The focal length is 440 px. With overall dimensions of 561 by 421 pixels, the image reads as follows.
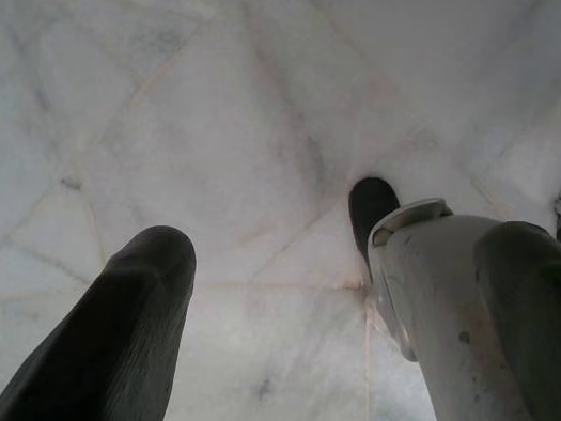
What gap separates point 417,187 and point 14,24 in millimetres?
585

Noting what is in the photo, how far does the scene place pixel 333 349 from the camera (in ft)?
1.985

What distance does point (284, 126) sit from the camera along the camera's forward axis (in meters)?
0.583

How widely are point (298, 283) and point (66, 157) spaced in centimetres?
36.9

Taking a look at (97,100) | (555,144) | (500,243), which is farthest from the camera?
(97,100)

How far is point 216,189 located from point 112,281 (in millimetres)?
535

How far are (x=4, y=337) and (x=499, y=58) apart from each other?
31.62 inches

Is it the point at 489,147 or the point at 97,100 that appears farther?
the point at 97,100

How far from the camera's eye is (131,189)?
2.038 ft

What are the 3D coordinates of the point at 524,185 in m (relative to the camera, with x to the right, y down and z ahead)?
(0.320, -0.033, 0.555)

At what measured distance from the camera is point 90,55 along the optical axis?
605mm

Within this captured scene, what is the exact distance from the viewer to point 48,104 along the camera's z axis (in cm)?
62.1

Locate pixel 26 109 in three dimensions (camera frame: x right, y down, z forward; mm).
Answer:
(-351, -140, 626)

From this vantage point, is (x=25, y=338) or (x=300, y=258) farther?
(x=25, y=338)

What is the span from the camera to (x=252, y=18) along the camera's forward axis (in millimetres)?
571

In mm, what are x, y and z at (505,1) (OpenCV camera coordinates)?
(282, -262, 535)

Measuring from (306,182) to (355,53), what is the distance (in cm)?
17.6

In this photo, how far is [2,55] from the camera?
62.3 centimetres

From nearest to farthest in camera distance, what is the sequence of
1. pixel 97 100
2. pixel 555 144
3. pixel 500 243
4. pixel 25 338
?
pixel 500 243
pixel 555 144
pixel 97 100
pixel 25 338

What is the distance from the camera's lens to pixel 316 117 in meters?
0.576

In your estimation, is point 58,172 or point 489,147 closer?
point 489,147

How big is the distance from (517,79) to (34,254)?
0.707 meters

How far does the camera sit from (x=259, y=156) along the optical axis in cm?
59.2
